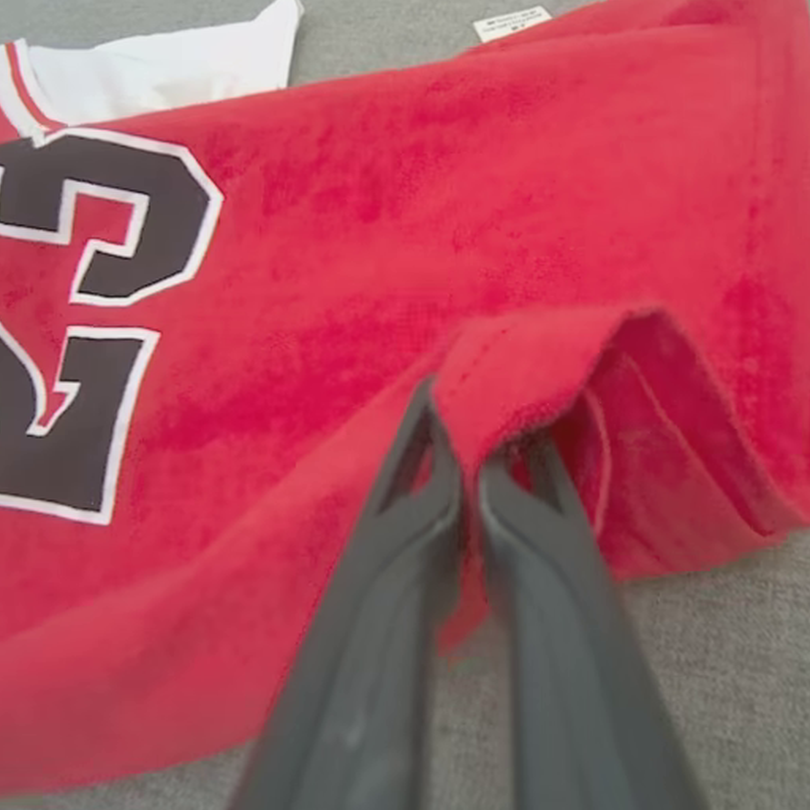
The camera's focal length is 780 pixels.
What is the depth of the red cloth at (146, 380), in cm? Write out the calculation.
Physical span ≈ 13.5 cm
Endpoints: (112, 123), (196, 757)
Apparent span = √((196 − 112)² + (757 − 123)²) = 640 px
Depth = focal length × physical span / apparent span = 780 × 13.5 / 640 = 16.5 cm
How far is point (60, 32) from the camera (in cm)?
28.9
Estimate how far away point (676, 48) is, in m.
0.192
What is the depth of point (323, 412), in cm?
15.5
